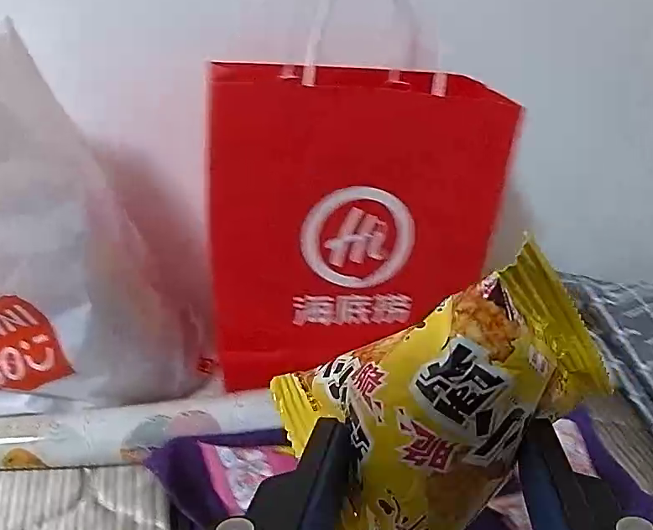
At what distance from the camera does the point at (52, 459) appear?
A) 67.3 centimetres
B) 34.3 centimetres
B
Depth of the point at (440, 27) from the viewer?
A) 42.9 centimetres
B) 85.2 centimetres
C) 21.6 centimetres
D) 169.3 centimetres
A
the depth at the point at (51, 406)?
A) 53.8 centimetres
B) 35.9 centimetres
B
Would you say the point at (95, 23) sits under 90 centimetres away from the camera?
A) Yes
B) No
A
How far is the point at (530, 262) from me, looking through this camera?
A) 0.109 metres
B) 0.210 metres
A
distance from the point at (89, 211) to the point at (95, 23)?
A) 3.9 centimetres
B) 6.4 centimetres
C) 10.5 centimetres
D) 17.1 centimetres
D
